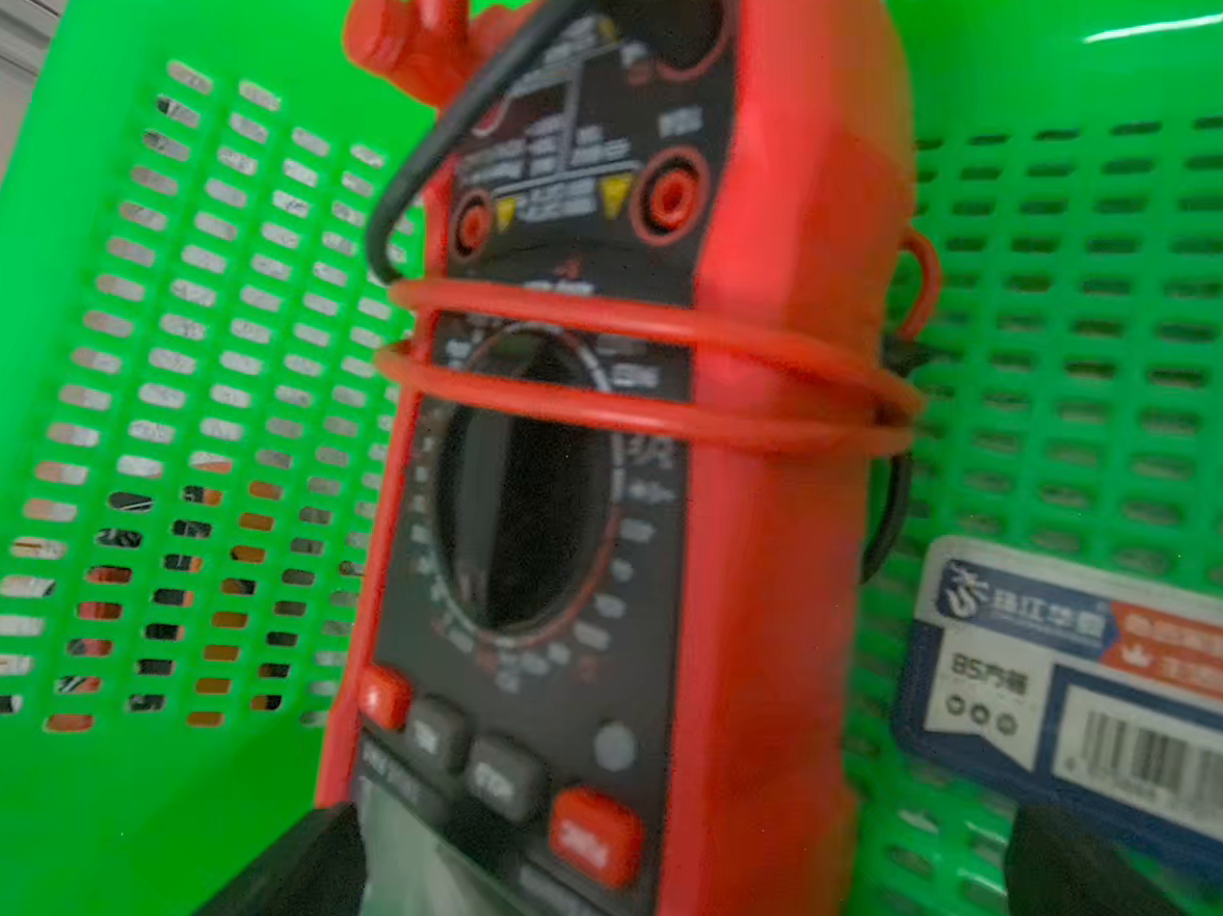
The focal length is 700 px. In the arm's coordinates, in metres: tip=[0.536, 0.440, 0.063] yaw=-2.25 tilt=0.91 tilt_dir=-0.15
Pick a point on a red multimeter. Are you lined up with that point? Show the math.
Red multimeter: at (552, 442)
Going straight down, the gripper lands at: (694, 849)
Offset right in the image ≈ -0.005 m
Offset up in the image ≈ 0.047 m
Image right, in the arm's axes = (cos(yaw), sin(yaw)) = (cos(-2.25), sin(-2.25)) = (-0.628, -0.778)
Image up, in the arm's axes = (-sin(yaw), cos(yaw)) = (0.778, -0.628)
Move = offset right × image right + offset up × image up = -0.005 × (-0.628, -0.778) + 0.047 × (0.778, -0.628) = (0.040, -0.026) m
New position = tip + move = (0.536, 0.440) + (0.040, -0.026) = (0.576, 0.414) m
Distance to move = √(0.040² + (-0.026)²) = 0.048 m
Lined up (within 0.02 m)? 0.048 ≥ 0.02, so no
